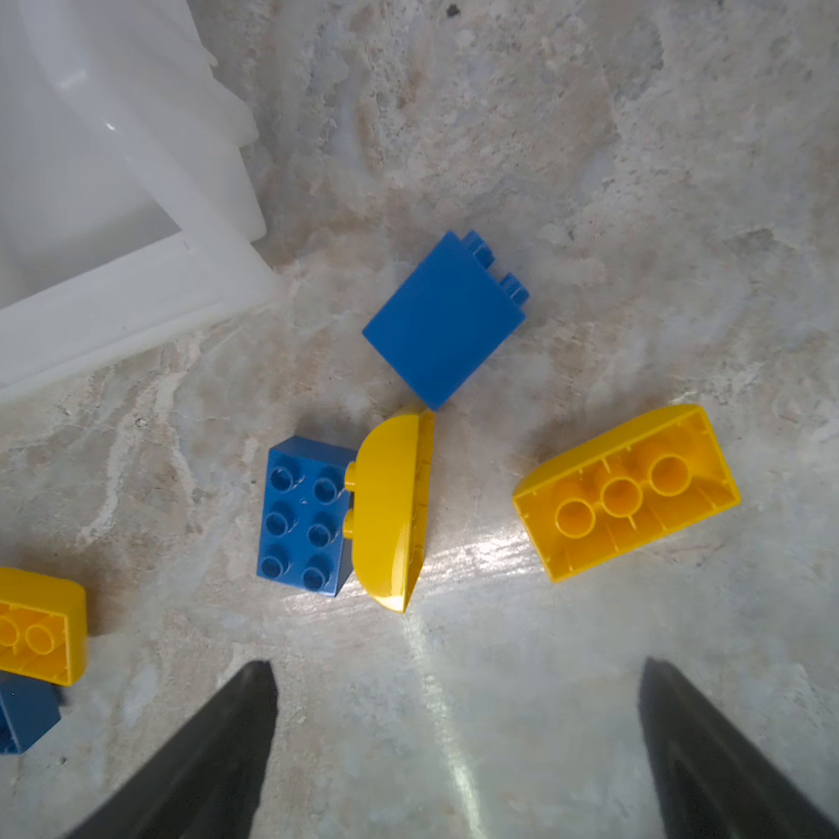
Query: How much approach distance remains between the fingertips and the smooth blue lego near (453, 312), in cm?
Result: 7.3 cm.
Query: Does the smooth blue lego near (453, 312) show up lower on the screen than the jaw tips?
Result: No.
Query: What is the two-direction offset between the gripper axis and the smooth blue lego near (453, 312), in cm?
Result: Shift 0.6 cm left and 5.3 cm up.
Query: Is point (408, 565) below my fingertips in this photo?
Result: No.
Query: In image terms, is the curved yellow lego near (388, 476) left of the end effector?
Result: yes
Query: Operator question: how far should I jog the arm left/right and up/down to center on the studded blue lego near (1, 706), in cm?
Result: That's 20.8 cm left and 11.1 cm down.
